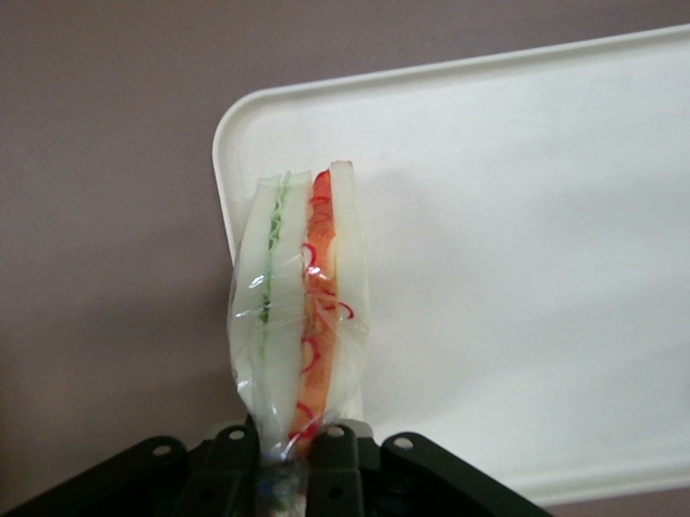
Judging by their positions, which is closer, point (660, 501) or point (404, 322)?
point (404, 322)

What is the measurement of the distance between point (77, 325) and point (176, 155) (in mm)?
121

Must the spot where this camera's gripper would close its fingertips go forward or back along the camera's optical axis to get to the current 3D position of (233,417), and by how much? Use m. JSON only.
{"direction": "forward", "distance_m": 0.100}

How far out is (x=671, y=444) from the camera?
267 mm

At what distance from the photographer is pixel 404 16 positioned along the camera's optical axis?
0.753 feet

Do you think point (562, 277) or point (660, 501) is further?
point (660, 501)

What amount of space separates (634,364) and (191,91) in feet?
1.024

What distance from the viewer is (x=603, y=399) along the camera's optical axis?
26.2 centimetres

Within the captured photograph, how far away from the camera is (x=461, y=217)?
24.5cm

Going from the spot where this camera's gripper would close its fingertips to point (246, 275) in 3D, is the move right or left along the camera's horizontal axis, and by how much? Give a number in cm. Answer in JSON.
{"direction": "left", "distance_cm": 2.6}

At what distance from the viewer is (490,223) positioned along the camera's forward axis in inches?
9.65

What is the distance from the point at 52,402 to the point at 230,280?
139mm

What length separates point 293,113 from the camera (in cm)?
23.5

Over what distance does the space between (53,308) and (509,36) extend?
31.1cm

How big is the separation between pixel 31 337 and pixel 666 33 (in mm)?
409

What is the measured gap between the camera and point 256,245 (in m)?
0.164

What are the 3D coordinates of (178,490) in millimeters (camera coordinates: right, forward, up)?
(-43, 105, -58)

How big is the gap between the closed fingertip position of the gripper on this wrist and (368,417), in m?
0.111

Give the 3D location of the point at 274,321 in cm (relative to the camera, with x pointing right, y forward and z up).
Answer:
(-2.6, 14.8, -2.0)

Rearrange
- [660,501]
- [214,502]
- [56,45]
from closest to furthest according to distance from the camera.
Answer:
[214,502], [56,45], [660,501]

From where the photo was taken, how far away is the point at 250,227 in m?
0.171

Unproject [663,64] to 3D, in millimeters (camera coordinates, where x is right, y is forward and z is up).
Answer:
(177, 233, 112)

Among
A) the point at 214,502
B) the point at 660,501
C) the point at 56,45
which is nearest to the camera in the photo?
the point at 214,502

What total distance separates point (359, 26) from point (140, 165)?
0.147 meters

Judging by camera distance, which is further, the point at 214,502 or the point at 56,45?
the point at 56,45

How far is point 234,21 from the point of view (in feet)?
0.752

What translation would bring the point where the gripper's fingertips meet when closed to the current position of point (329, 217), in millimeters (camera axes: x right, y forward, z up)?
(5, 8, 72)
